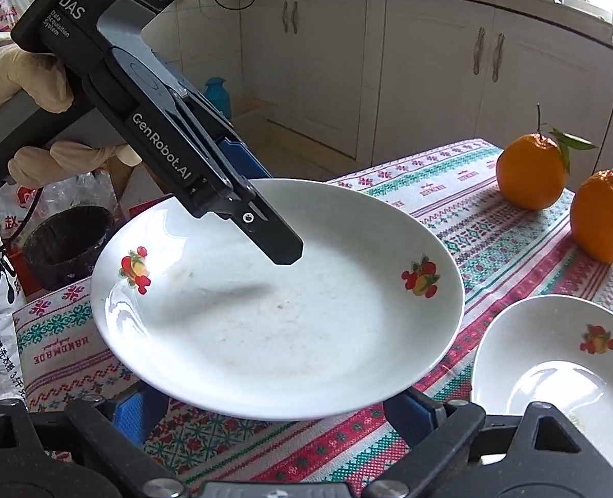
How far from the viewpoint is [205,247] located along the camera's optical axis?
19.2 cm

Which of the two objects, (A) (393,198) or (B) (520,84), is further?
(B) (520,84)

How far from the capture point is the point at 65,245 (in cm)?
87.4

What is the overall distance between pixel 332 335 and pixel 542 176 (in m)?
0.302

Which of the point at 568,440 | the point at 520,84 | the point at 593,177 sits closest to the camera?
the point at 568,440

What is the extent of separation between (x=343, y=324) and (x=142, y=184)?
2.792 ft

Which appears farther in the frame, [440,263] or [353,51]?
[353,51]

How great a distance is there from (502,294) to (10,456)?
0.297m

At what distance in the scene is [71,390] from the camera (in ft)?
0.588

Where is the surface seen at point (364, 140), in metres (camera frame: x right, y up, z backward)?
(0.220, 0.407, -1.377)

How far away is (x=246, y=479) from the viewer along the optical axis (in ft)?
0.508

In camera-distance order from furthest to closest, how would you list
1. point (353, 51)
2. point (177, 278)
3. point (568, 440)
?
1. point (353, 51)
2. point (177, 278)
3. point (568, 440)

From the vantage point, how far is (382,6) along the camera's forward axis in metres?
1.034

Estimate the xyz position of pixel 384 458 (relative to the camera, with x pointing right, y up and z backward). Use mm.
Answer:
(41, -103, -166)

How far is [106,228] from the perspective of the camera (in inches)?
32.49

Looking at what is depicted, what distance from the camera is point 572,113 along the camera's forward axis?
2.467 feet

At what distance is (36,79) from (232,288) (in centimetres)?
14.8

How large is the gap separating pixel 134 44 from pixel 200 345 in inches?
6.23

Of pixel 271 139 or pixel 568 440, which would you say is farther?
pixel 271 139

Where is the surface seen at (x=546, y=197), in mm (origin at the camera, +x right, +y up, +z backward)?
(247, 59, -337)

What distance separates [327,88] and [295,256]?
1.371 m

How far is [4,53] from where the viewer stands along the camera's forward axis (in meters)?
0.149

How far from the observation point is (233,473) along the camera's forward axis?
156 mm
